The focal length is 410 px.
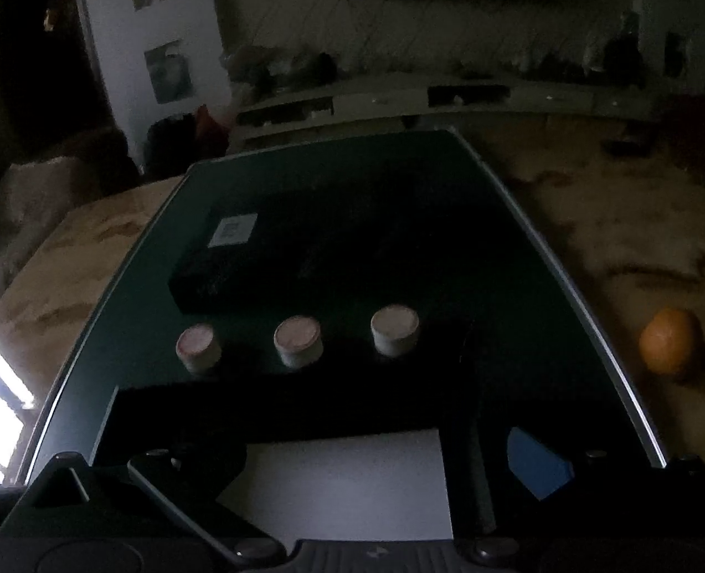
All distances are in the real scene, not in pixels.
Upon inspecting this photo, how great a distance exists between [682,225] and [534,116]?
165.4 centimetres

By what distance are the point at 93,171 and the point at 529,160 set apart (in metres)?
1.43

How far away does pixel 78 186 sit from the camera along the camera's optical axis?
3.894ft

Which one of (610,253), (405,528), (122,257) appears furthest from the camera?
(122,257)

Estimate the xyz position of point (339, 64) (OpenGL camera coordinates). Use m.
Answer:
(-0.082, 1.174, -1.955)

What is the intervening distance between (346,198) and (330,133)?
5.268 feet

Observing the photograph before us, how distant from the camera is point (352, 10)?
1788 millimetres

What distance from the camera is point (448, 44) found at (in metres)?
1.88

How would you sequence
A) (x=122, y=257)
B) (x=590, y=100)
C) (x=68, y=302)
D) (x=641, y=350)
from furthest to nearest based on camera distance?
1. (x=590, y=100)
2. (x=122, y=257)
3. (x=68, y=302)
4. (x=641, y=350)

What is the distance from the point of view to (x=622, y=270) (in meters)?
0.41

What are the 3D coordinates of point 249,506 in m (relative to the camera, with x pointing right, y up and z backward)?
(-0.073, -0.149, -0.248)

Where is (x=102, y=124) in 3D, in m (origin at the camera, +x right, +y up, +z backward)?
(-1.487, 0.996, -1.995)

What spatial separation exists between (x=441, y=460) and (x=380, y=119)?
190.3cm

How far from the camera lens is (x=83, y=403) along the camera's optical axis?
0.34m

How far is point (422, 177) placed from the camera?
2.024ft

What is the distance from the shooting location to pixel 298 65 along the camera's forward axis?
1847 mm

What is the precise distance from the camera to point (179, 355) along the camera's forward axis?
352 mm

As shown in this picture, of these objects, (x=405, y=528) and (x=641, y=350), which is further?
(x=641, y=350)

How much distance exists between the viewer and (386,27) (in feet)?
6.03

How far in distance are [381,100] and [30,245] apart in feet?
5.27

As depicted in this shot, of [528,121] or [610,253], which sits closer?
[610,253]

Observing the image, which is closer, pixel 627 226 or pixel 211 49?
pixel 627 226

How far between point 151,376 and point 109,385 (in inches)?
2.08
